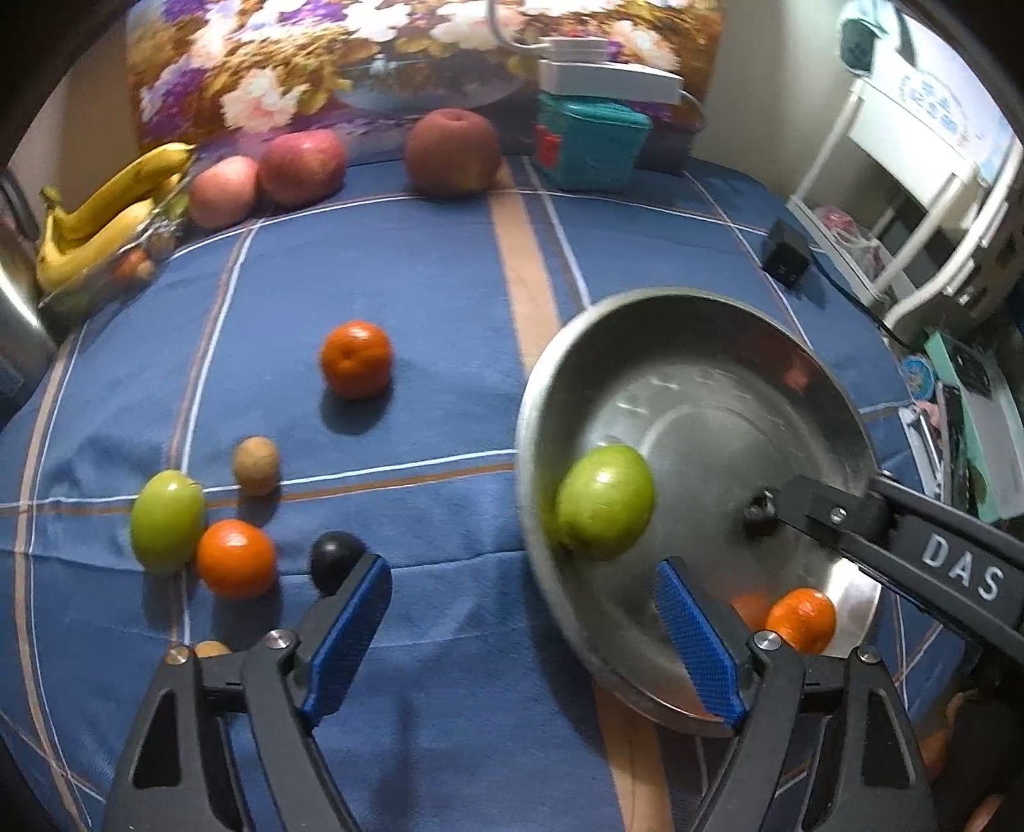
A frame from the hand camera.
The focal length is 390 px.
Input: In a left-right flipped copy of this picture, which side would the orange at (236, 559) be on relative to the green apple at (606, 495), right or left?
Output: right
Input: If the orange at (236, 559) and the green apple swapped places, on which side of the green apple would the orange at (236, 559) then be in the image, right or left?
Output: right
